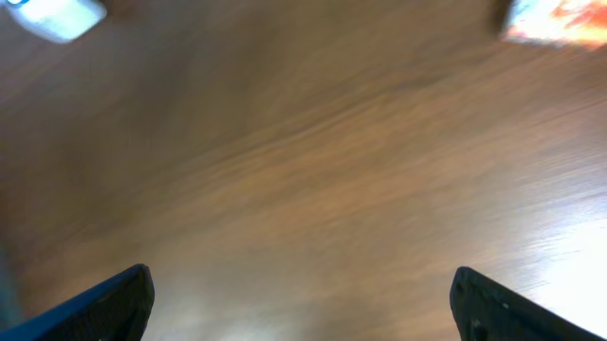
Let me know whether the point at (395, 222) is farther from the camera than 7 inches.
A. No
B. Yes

B

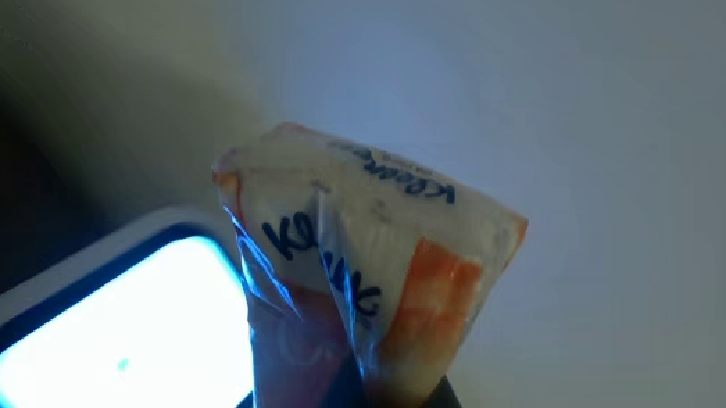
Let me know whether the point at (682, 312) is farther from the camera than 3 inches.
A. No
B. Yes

B

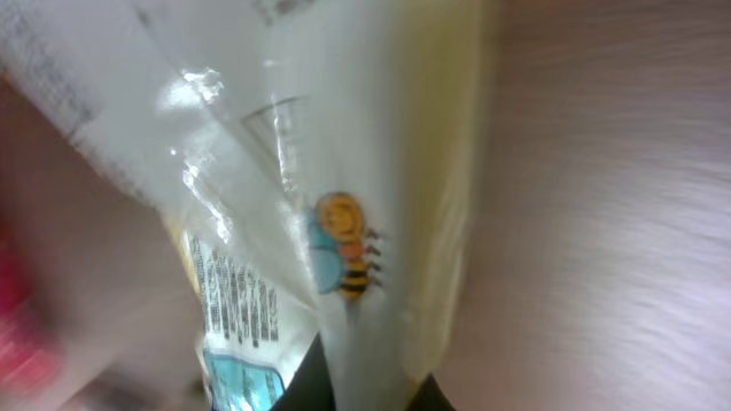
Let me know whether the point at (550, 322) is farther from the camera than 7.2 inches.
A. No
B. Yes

A

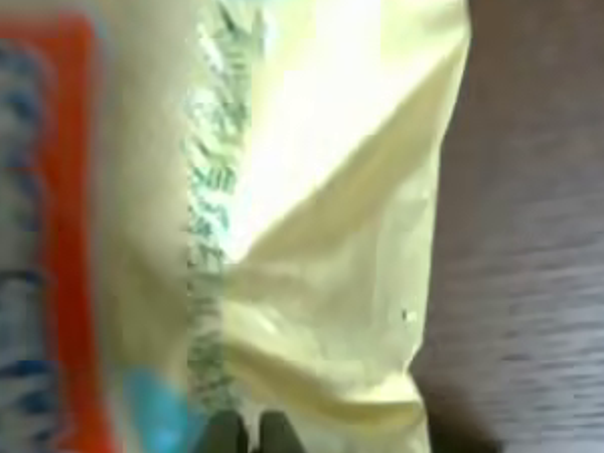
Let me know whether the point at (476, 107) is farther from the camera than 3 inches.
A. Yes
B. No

A

